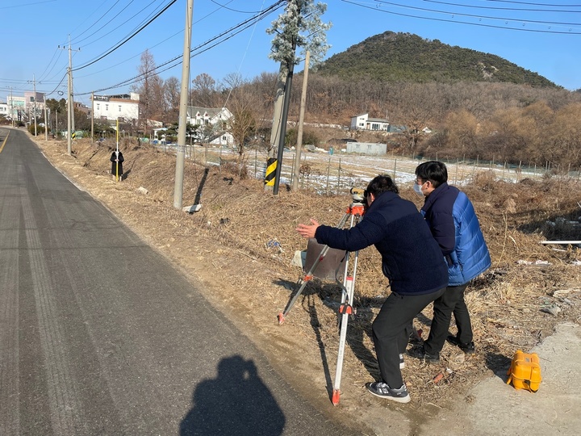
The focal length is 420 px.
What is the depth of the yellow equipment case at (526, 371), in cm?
350.4
